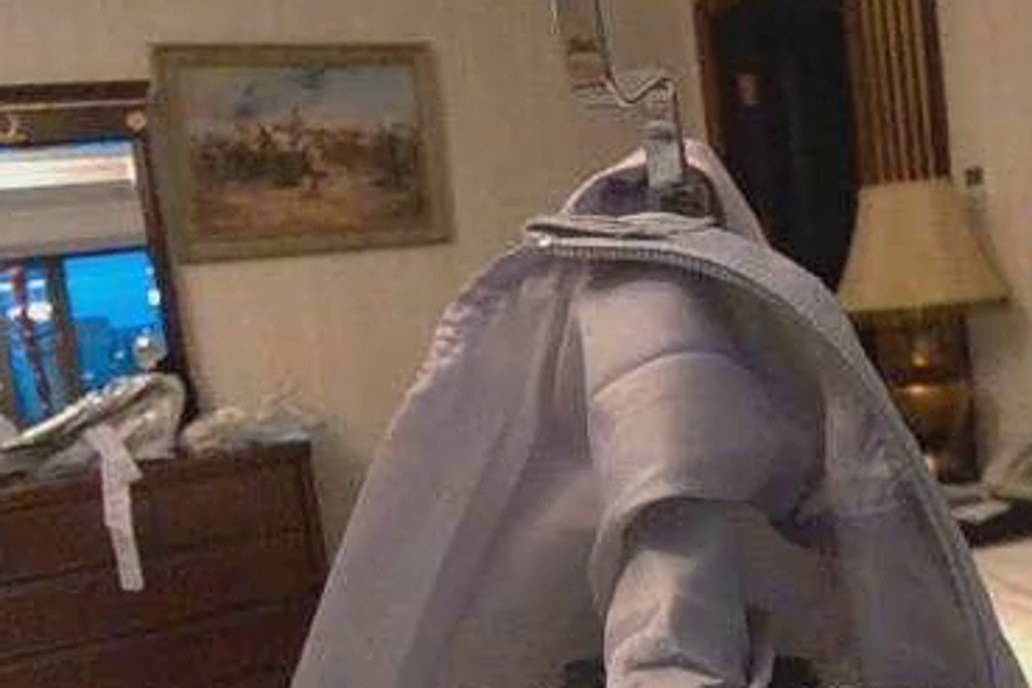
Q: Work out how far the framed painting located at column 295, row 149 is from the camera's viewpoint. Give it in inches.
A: 130.4 inches
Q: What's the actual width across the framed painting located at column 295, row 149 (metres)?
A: 0.842 metres
